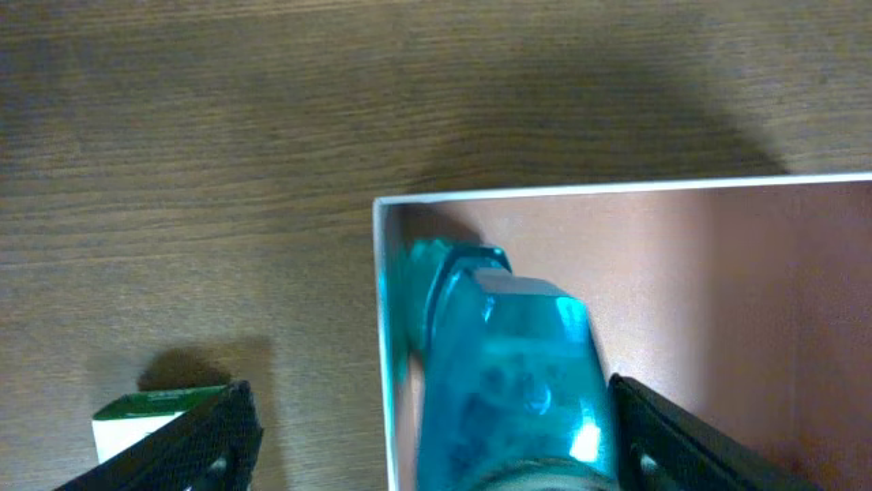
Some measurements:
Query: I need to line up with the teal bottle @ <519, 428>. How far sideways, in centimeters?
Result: 1.5 centimeters right
